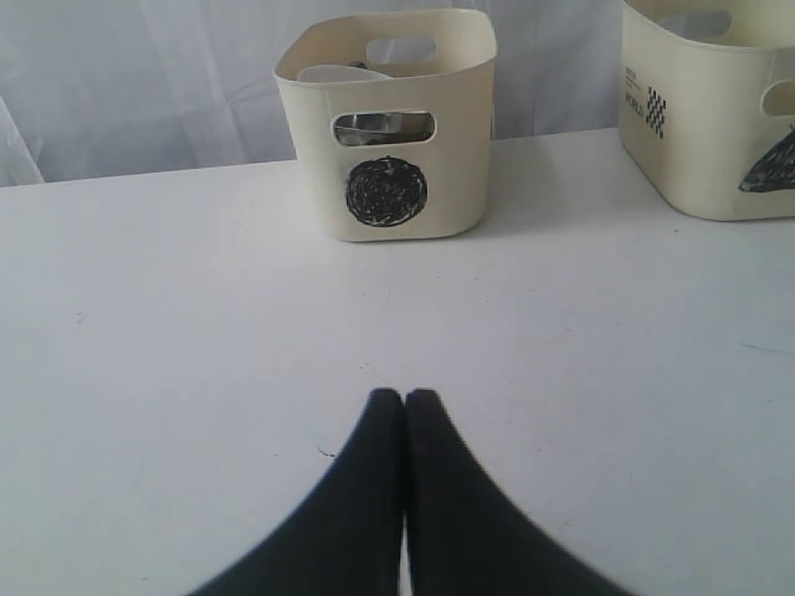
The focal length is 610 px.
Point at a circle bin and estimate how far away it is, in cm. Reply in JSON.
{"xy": [398, 138], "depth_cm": 47.3}
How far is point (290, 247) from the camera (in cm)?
54.3
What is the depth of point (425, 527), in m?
0.073
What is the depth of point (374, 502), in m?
0.078
